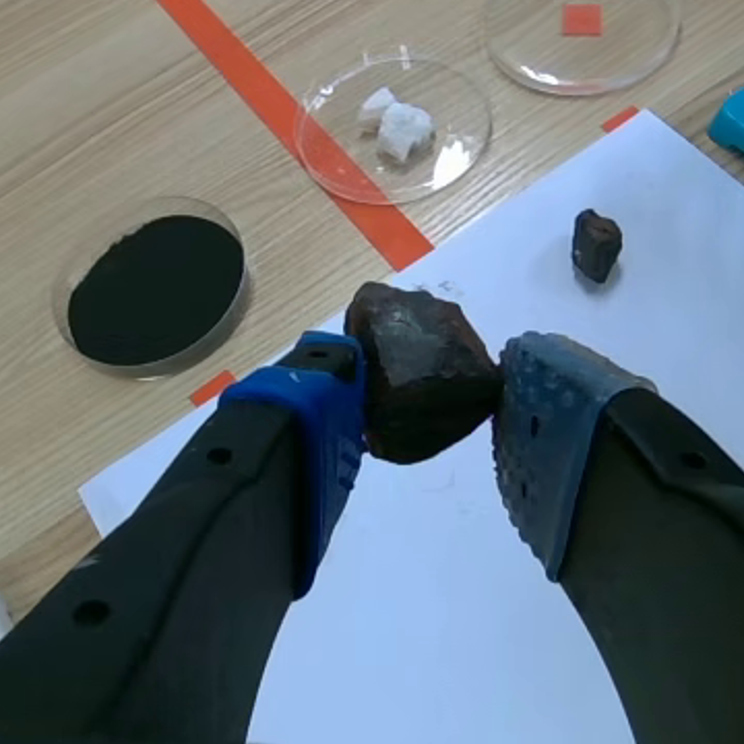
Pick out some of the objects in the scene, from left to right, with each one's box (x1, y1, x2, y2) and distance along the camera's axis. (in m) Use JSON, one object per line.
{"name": "clear petri dish", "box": [52, 196, 248, 378], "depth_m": 0.364}
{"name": "clear petri dish", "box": [298, 48, 492, 205], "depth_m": 0.383}
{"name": "white eraser block", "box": [358, 87, 397, 134], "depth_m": 0.380}
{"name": "white eraser block", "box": [378, 103, 434, 163], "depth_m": 0.368}

